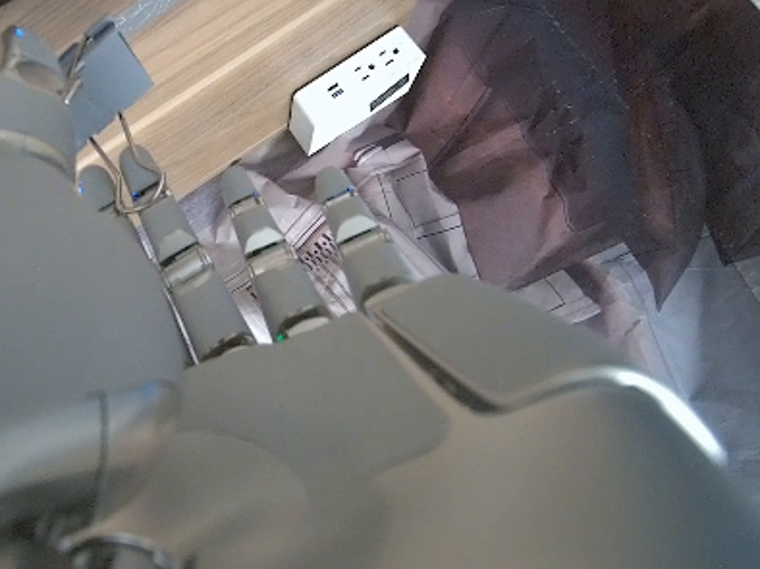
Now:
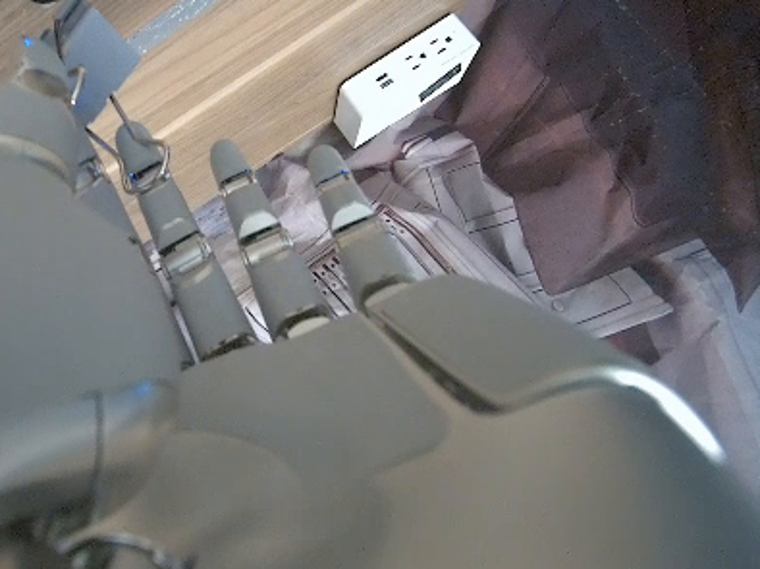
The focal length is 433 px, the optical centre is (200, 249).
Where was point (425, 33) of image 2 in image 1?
[373, 45]
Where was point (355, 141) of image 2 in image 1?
[309, 149]
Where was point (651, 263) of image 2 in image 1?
[581, 266]
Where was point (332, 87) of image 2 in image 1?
[285, 97]
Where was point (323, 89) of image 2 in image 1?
[275, 99]
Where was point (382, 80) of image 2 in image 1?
[333, 89]
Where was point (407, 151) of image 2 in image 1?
[359, 159]
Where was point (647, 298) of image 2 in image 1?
[578, 299]
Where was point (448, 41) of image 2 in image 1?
[395, 53]
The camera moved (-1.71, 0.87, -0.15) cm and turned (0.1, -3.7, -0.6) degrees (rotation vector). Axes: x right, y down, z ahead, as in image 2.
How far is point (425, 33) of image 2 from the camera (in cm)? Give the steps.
Match in image 1: (373, 45)
Lens distortion: small, but non-square pixels can throw off triangulation
Depth by eye ≈ 45.3 cm
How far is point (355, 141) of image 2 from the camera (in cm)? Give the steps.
Match in image 1: (309, 149)
Lens distortion: small, but non-square pixels can throw off triangulation
Depth by eye ≈ 49.8 cm
